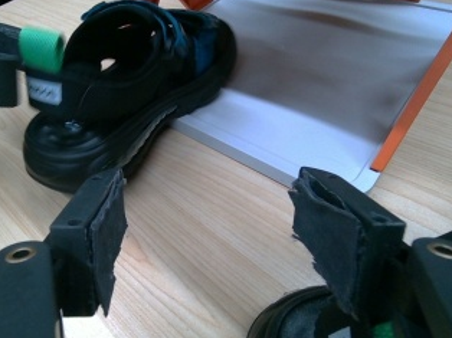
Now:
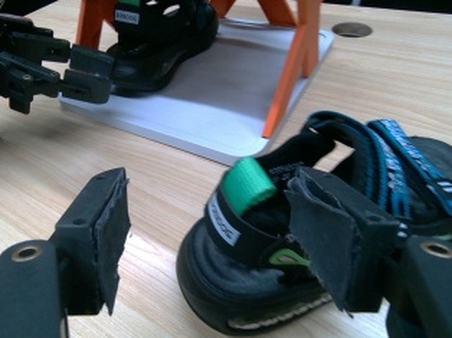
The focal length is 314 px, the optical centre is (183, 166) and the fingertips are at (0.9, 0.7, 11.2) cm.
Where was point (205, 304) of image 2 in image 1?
out of view
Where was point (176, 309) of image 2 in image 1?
out of view
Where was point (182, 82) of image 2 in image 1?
[257, 73]
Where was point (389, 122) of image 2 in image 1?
out of view
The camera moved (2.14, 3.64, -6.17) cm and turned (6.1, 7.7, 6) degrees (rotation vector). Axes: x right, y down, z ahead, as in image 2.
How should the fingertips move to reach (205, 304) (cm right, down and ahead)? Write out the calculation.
Match in image 1: out of view, so can't triangulate
Depth by eye ~ 16.2 cm
Right of the camera = (x - centre x) * depth / focal length = (205 - 183) * 16.2 / 314 = 1.1 cm
Down from the camera = (y - centre y) * depth / focal length = (304 - 166) * 16.2 / 314 = 7.1 cm
Offset = (right, down, depth) - fingertips = (1.1, 7.1, 16.2) - (0.9, 0.7, 11.2) = (0.2, 6.4, 5.0) cm
Between the fingers? no
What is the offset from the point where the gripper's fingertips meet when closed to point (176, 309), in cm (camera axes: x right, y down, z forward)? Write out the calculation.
Match in image 1: out of view, so can't triangulate
Depth by eye ~ 18.5 cm
Right of the camera = (x - centre x) * depth / focal length = (176 - 183) * 18.5 / 314 = -0.4 cm
Down from the camera = (y - centre y) * depth / focal length = (309 - 166) * 18.5 / 314 = 8.4 cm
Offset = (right, down, depth) - fingertips = (-0.4, 8.4, 18.5) - (0.9, 0.7, 11.2) = (-1.3, 7.7, 7.3) cm
Between the fingers? no
